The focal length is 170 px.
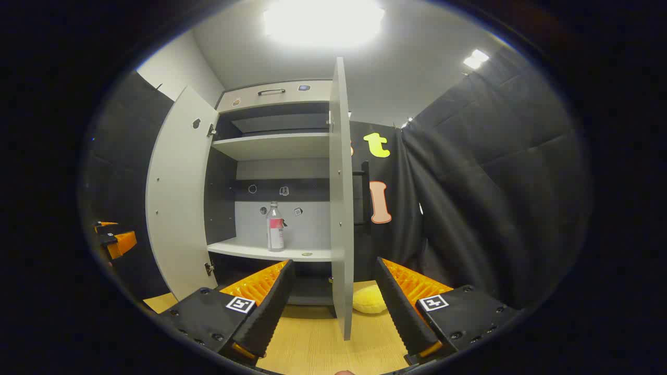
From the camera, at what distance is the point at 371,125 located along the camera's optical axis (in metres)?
1.295

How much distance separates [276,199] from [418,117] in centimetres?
122.5

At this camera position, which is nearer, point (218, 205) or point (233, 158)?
point (218, 205)

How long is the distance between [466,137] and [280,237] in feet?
3.532

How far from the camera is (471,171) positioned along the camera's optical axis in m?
0.645

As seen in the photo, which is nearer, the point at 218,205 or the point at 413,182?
the point at 218,205

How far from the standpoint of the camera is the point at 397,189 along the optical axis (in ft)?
3.537

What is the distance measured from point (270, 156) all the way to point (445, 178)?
98.4cm

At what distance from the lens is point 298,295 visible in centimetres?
57.8

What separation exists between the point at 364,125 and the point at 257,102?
961 mm

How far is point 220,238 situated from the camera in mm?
550

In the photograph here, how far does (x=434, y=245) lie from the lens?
85.9 centimetres

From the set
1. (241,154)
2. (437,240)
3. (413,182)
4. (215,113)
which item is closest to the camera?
(215,113)

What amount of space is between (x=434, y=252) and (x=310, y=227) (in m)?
0.796

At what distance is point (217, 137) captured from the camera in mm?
526

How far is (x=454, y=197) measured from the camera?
764 millimetres

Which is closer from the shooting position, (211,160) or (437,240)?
(211,160)

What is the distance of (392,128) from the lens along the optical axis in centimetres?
132.6

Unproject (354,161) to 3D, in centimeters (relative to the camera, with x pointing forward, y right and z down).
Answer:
(107.8, 13.7, -22.3)

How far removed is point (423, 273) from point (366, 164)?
103.5cm

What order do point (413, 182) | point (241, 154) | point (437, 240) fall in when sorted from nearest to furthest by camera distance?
point (241, 154) → point (437, 240) → point (413, 182)

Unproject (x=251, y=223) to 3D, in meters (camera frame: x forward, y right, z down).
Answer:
(0.717, -0.399, 0.175)

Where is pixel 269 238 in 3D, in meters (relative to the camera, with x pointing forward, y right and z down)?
(0.531, -0.229, 0.190)
